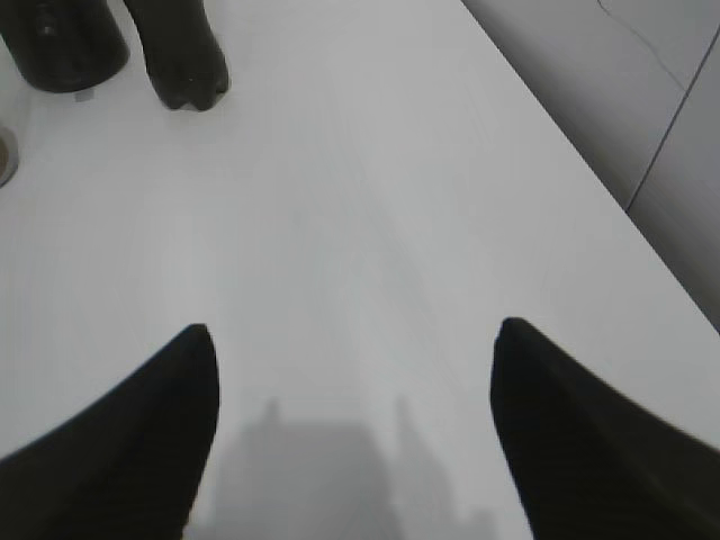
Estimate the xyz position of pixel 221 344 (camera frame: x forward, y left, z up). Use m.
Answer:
(0.282, 0.072, -0.049)

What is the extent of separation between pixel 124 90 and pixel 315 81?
0.450 feet

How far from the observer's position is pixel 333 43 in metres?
0.428

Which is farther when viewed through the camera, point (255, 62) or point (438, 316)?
point (255, 62)

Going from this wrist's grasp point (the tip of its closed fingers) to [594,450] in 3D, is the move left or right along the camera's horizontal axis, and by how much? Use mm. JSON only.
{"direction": "right", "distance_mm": 32}

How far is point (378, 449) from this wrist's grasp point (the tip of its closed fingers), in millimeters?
145

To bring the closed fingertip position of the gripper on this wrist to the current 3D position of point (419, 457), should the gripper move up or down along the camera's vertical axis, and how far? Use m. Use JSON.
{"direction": "down", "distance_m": 0.068}

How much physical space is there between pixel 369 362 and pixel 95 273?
162 mm

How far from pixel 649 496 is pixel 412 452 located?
199 millimetres

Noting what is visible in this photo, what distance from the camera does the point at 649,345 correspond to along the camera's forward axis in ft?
0.910

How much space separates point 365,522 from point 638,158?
264 millimetres

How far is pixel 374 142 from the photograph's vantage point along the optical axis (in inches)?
14.33

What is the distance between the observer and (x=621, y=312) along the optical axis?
288 millimetres

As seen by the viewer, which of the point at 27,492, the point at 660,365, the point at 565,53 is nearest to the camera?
the point at 27,492

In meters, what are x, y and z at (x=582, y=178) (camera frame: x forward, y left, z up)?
(0.342, -0.135, 0.044)

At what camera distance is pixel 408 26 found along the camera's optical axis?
438 mm

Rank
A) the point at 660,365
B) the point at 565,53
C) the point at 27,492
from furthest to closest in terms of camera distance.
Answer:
the point at 565,53, the point at 660,365, the point at 27,492

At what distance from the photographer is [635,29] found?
32.0 centimetres

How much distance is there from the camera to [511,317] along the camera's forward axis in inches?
11.33

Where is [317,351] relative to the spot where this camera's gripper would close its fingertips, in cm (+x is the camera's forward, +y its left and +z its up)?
(15.8, 2.1, -2.6)

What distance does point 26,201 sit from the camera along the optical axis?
341 millimetres

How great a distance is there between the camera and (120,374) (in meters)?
0.274

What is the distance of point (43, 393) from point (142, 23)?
216mm

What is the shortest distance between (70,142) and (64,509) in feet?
1.187

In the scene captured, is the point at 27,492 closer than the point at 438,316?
Yes

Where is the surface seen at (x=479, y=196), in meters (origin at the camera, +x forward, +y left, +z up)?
(0.335, -0.071, 0.032)

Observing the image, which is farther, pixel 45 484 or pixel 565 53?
pixel 565 53
